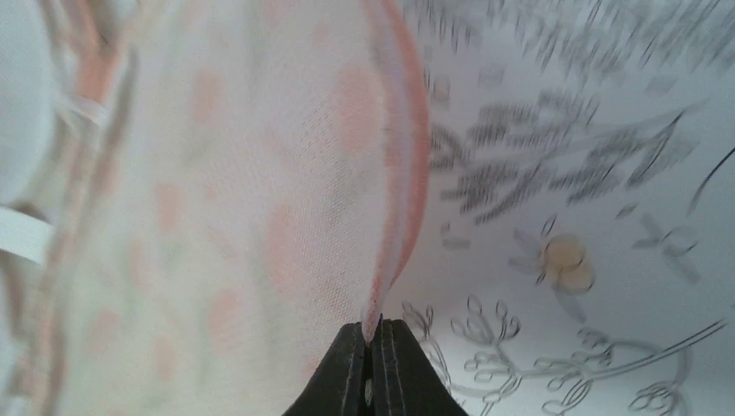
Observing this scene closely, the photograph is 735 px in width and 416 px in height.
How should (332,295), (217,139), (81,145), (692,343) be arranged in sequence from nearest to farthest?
(692,343)
(332,295)
(217,139)
(81,145)

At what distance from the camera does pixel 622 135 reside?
0.355ft

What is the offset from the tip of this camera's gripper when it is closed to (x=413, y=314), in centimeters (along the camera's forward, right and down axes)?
(3.6, 1.4, 0.2)

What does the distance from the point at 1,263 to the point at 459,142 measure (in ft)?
0.840

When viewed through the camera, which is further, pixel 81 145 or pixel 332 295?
pixel 81 145

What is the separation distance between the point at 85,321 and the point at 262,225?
0.125m

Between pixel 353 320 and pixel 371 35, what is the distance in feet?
0.351

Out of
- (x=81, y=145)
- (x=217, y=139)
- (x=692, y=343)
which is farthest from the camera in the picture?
(x=81, y=145)

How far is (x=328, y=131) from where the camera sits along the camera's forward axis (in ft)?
0.480

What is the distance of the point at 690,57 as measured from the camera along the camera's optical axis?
102 mm

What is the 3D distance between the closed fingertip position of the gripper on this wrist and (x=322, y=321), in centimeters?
5.5

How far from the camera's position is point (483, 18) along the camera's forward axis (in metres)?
0.124

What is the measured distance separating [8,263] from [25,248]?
2.0 cm

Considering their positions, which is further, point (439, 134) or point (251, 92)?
point (251, 92)

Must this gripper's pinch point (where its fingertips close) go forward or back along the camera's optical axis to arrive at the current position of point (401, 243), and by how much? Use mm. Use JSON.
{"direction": "forward", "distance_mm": 38}

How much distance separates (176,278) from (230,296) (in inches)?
1.28

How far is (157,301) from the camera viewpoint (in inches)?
7.09

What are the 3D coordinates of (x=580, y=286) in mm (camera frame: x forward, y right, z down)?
(112, 64, 23)

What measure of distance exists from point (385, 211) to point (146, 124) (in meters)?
0.132

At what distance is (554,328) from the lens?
11.4 cm

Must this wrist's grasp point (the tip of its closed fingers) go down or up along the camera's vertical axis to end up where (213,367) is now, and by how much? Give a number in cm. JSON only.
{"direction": "down", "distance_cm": 3.6}

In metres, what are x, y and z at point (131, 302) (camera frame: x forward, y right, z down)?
(0.186, -0.120, 0.046)

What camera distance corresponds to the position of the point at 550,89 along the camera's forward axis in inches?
4.56

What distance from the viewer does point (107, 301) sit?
19.2 centimetres

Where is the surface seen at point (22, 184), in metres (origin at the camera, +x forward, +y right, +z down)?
(0.205, -0.193, -0.015)

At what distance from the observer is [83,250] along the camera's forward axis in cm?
19.7

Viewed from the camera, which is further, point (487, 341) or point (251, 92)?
point (251, 92)
